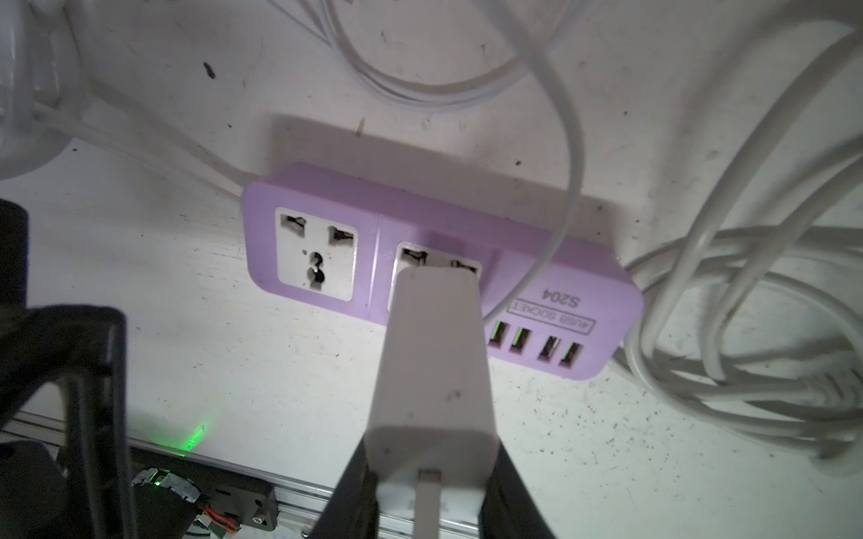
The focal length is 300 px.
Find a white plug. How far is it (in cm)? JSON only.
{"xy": [433, 431], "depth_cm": 6.1}
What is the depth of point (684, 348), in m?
0.154
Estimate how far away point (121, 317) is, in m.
0.076
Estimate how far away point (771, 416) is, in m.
0.161
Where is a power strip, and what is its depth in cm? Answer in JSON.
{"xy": [337, 231], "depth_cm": 12.1}
